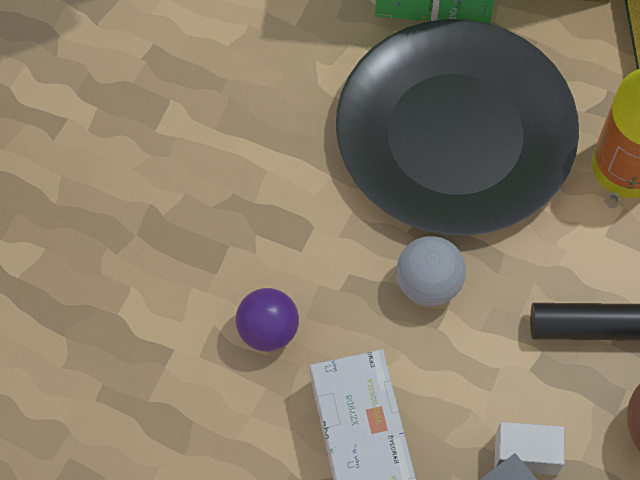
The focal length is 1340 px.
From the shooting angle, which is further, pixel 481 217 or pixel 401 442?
pixel 481 217

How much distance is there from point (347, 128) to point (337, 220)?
0.220 feet

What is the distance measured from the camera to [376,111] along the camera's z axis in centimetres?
97.2

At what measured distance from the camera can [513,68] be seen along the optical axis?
3.217 feet

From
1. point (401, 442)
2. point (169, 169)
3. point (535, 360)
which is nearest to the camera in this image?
point (401, 442)

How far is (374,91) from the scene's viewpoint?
0.975 meters

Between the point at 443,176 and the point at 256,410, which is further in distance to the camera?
the point at 443,176

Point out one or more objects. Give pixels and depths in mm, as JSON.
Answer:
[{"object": "ball", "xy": [431, 271], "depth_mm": 884}]

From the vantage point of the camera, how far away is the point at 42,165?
97.0cm

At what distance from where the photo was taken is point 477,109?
3.204ft

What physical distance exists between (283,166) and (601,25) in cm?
26.5

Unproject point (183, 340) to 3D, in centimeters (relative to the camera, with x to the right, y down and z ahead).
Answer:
(-9.3, 6.9, 91.7)

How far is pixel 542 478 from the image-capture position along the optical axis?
87.6cm

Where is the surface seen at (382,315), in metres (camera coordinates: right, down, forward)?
(0.043, 0.052, 0.921)

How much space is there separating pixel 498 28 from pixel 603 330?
242 millimetres

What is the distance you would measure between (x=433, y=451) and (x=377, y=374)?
0.221 feet

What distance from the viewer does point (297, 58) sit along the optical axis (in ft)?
3.281

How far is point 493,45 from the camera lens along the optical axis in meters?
0.985
